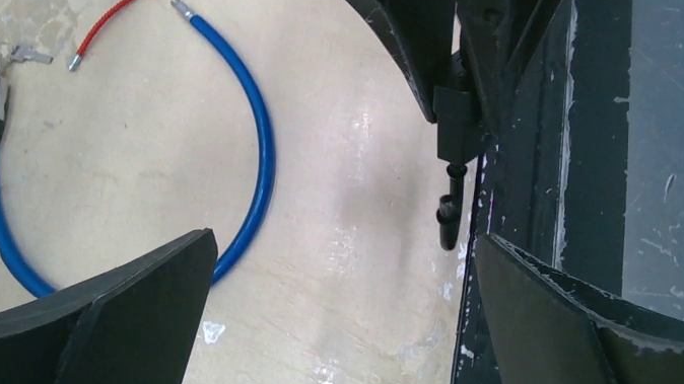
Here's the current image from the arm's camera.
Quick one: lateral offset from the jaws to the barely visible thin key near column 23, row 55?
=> left 0.308 meters
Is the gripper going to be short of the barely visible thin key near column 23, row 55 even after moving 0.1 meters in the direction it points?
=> yes
